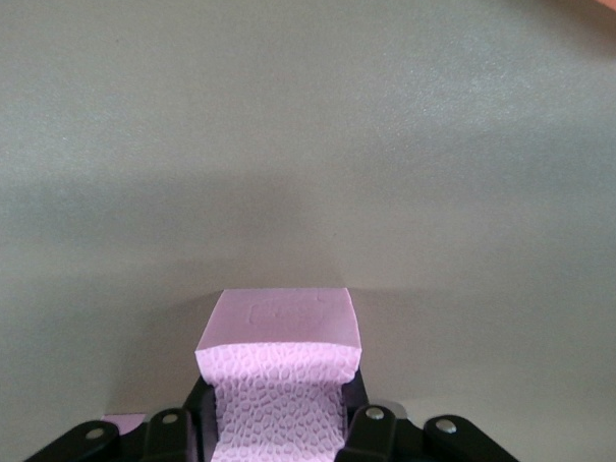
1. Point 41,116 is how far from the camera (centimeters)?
17.6
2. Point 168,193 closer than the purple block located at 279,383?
No.
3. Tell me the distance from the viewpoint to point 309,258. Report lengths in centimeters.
19.0
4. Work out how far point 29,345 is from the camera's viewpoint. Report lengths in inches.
7.7
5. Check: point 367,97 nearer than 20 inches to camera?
Yes.
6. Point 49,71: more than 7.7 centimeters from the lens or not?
Yes.
